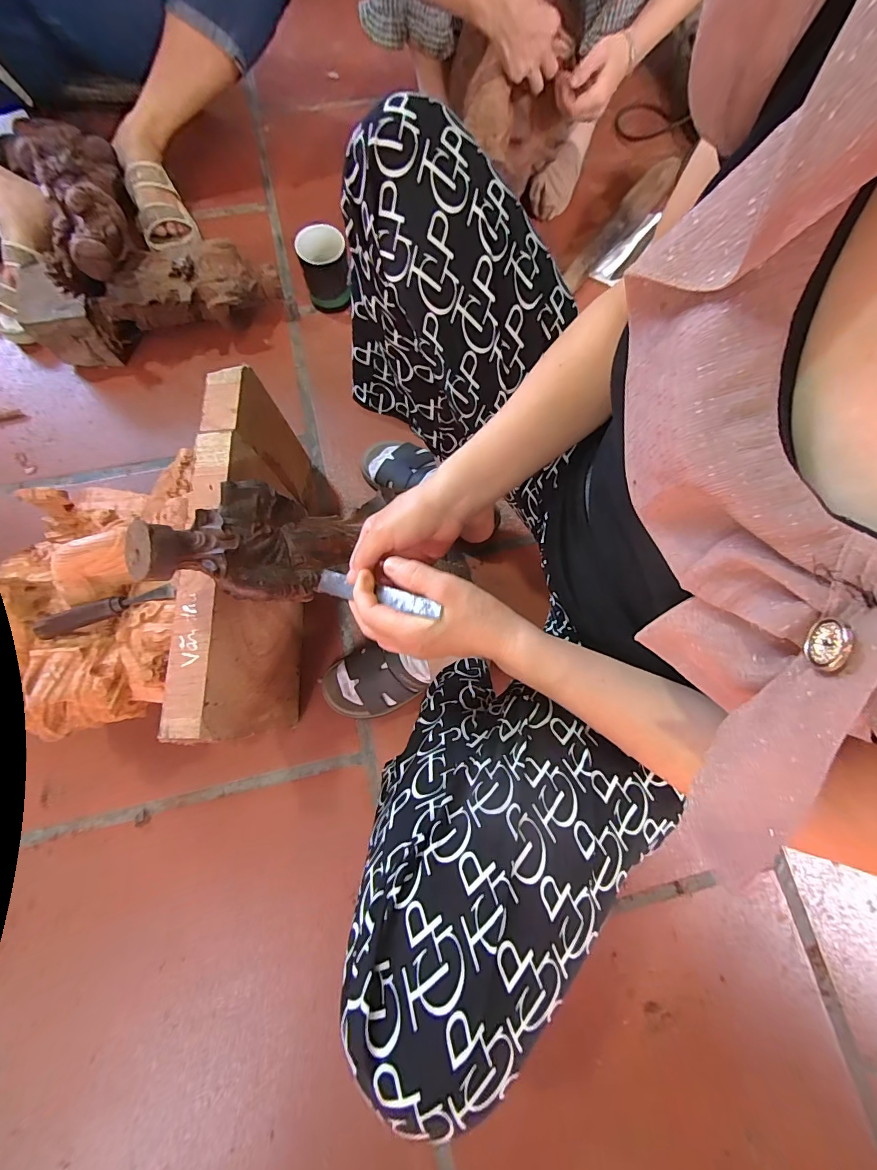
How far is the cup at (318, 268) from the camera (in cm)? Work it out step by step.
Edges: (315, 224), (332, 314)
Actual size across the line of sight ≈ 15.7 cm
Size in pixels = √((332 − 315)² + (314 − 224)²) = 92 px
Focal length ≈ 420 px
Distance from the camera = focal length × actual size / size in pixels = 420 × 15.7 / 92 = 71.7 cm
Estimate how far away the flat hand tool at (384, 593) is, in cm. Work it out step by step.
Edges: (319, 580), (440, 613)
Actual size across the line of sight ≈ 10.7 cm
Size in pixels = √((440 − 319)² + (613 − 580)²) = 125 px
Distance from the camera = focal length × actual size / size in pixels = 420 × 10.7 / 125 = 36.0 cm
